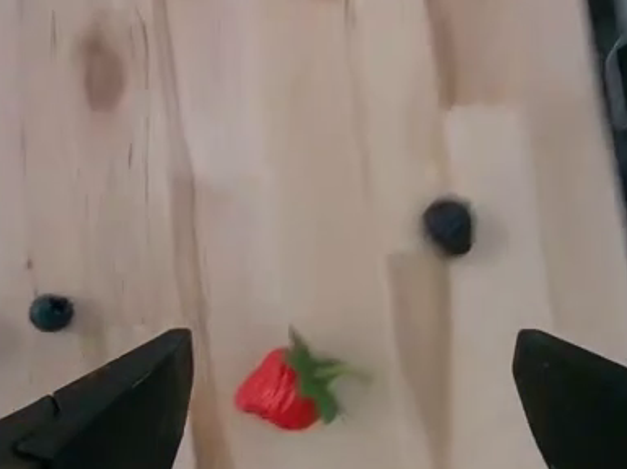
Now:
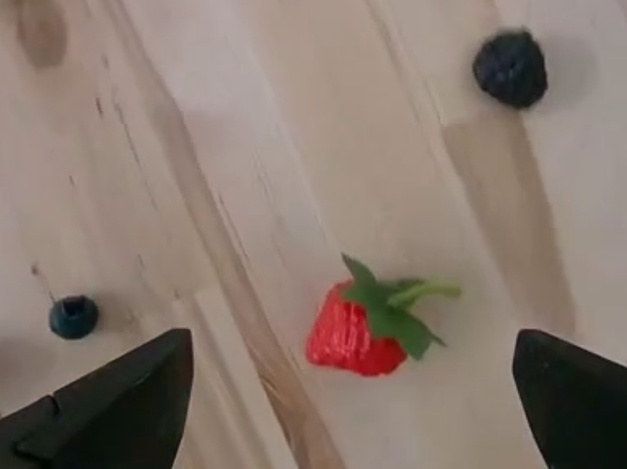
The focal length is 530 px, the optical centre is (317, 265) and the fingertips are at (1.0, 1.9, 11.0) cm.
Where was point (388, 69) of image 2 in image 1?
[361, 196]
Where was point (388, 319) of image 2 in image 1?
[311, 386]
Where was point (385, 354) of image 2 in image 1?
[301, 413]
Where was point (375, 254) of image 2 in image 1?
[312, 333]
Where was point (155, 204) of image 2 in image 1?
[149, 242]
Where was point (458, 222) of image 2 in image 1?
[381, 326]
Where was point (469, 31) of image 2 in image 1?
[427, 188]
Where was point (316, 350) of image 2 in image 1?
[245, 398]
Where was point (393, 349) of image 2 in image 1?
[309, 411]
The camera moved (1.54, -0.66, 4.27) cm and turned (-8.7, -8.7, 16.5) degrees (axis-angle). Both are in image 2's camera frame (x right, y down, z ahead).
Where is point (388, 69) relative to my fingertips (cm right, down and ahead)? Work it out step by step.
Same point in image 1: (361, 196)
Lens distortion: small
With the camera's turn undone = (361, 196) rotated by (8.7, 8.7, -16.5) degrees = (411, 88)
Disparity in x = 411 − 388 = 23 px
Pixels from centre = 411 − 317 = 94 px
Depth = (focal length × move right − pixels from centre × move ahead) ÷ disparity = (530 × 1.54 − 94 × 4.27) ÷ 23 = (816.2 − 401.38) ÷ 23 = 414.82 ÷ 23 = 18.0 cm
Right of the camera = (x − centre x) × depth ÷ focal length = (388 − 317) × 18.0 ÷ 530 = 2.4 cm
Down from the camera = (y − centre y) × depth ÷ focal length = (69 − 265) × 18.0 ÷ 530 = -6.7 cm
From the fingertips = (right, down, depth) − fingertips = (2.4, -6.7, 18.0) − (1.0, 1.9, 11.0) = (1.4, -8.6, 7.0) cm
Between the fingers? no
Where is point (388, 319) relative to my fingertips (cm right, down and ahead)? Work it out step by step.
Same point in image 1: (311, 386)
Lens distortion: small
With the camera's turn undone = (311, 386) rotated by (8.7, 8.7, -16.5) degrees = (413, 291)
Disparity in y = 291 − 319 = -28 px
Pixels from centre = 291 − 265 = 26 px
Depth = (focal length × move down − pixels from centre × move ahead) ÷ disparity = (530 × (-0.66) − 26 × 4.27) ÷ (-28) = (-349.8 − 111.02) ÷ (-28) = -460.82 ÷ (-28) = 16.5 cm
Right of the camera = (x − centre x) × depth ÷ focal length = (388 − 317) × 16.5 ÷ 530 = 2.2 cm
Down from the camera = (y − centre y) × depth ÷ focal length = (319 − 265) × 16.5 ÷ 530 = 1.7 cm
From the fingertips = (right, down, depth) − fingertips = (2.2, 1.7, 16.5) − (1.0, 1.9, 11.0) = (1.2, -0.2, 5.5) cm
Between the fingers? no
